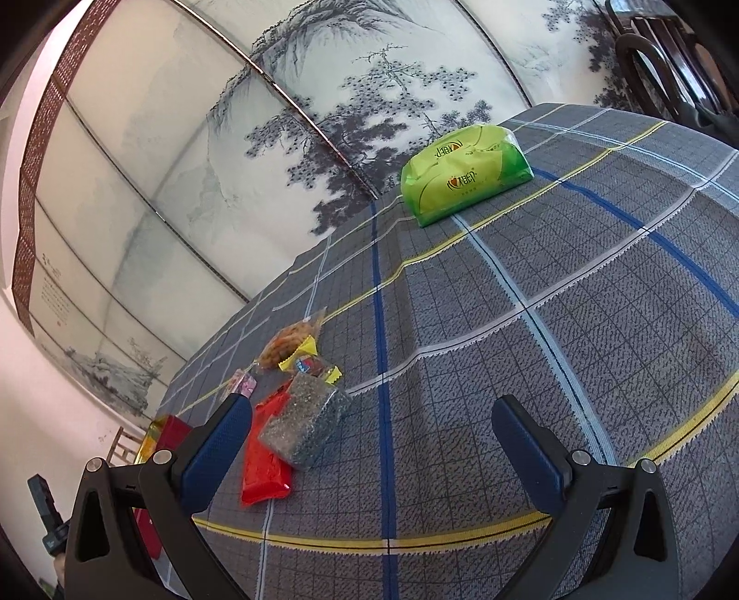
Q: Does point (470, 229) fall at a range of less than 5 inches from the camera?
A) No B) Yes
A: A) No
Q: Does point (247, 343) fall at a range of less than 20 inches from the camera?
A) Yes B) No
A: A) Yes
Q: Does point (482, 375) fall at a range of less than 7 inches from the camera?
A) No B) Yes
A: B) Yes
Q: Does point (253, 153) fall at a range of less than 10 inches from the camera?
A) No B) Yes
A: A) No
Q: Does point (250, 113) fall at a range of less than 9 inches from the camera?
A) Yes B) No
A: B) No
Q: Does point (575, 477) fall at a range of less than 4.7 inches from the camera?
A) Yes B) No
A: A) Yes
